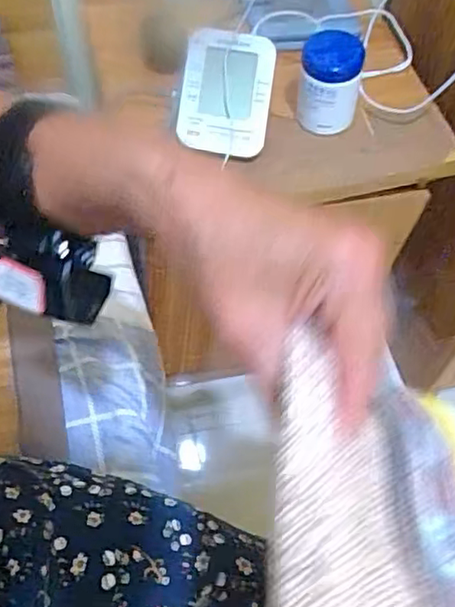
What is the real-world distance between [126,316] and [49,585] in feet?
0.967

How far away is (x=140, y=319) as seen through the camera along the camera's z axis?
0.626 metres

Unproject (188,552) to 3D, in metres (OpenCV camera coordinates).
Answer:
(-0.028, 0.175, 0.406)

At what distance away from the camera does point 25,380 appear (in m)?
0.574

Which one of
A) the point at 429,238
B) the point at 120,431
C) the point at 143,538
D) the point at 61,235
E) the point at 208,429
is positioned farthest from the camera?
the point at 208,429

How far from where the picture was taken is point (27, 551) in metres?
0.381

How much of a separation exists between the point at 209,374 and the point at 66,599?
0.713 meters

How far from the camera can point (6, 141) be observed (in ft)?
0.898

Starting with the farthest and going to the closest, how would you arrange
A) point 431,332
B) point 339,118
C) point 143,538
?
point 431,332, point 339,118, point 143,538

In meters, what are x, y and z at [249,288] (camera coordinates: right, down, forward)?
(0.008, -0.005, 0.229)

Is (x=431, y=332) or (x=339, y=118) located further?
(x=431, y=332)

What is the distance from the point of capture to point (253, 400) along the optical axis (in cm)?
106.3

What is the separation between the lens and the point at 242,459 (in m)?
1.053

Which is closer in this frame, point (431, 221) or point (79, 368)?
point (79, 368)

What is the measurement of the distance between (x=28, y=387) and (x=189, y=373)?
52.9 centimetres

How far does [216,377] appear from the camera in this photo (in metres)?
1.081

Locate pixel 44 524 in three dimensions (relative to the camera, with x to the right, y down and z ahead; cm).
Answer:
(-12.5, 15.1, 39.6)

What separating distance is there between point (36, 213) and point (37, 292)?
4.0cm

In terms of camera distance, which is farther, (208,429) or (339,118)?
(208,429)

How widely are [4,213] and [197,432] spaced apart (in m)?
0.833

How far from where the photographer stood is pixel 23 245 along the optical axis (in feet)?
0.984

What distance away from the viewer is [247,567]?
40.5 cm
